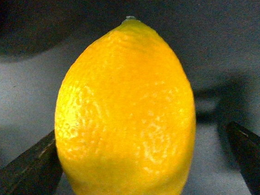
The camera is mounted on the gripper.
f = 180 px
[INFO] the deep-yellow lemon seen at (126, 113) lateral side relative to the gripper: Left.
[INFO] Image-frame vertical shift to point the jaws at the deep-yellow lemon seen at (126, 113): Up.
